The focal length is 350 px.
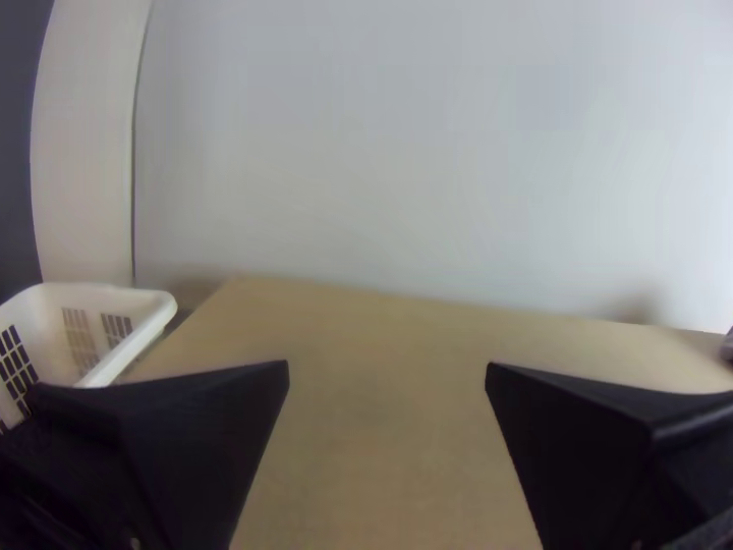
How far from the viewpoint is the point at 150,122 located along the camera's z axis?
63.0 centimetres

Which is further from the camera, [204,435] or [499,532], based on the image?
[499,532]

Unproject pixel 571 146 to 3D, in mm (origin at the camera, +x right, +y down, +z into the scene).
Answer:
(392, -253, 563)

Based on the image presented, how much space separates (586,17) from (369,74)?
47.2 cm

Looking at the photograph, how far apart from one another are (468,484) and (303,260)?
0.54 meters

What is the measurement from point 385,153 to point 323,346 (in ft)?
1.23

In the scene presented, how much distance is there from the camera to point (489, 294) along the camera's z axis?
686mm

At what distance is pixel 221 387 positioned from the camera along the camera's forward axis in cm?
7.1

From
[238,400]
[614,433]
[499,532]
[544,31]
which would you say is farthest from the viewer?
[544,31]

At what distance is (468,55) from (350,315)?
500 millimetres

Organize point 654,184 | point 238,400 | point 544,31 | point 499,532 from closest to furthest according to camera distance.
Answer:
point 238,400 < point 499,532 < point 544,31 < point 654,184

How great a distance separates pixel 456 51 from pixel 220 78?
1.507 feet

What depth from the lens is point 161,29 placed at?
1.810ft

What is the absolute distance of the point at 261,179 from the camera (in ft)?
2.13

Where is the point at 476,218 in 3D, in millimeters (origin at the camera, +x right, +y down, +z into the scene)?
(208, -108, 636)

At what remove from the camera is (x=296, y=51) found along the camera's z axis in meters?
0.56

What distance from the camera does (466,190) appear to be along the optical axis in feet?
2.03

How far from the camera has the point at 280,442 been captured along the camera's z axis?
0.863 ft

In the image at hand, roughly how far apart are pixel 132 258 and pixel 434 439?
2.710ft

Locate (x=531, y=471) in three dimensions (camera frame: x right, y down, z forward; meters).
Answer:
(0.042, 0.050, 0.073)

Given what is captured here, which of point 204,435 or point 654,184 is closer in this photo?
point 204,435

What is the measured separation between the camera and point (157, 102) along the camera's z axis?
612 millimetres

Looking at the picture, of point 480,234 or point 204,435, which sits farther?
point 480,234
